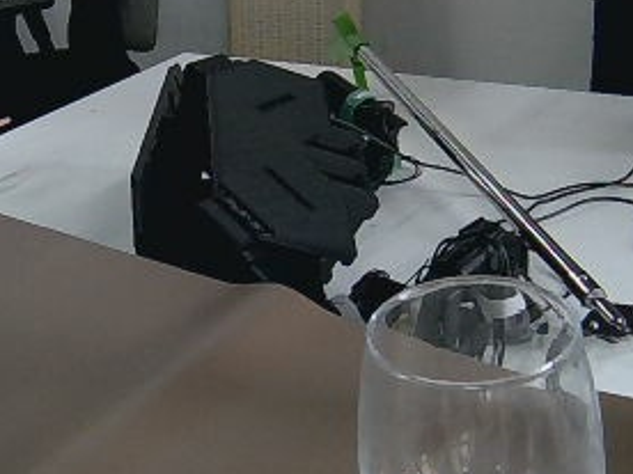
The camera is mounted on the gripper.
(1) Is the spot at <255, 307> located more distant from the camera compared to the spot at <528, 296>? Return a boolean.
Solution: true
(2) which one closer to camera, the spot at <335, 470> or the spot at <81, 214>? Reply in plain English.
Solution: It's the spot at <335, 470>.
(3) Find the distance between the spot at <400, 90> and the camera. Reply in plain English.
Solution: It's roughly 1229 millimetres from the lens.
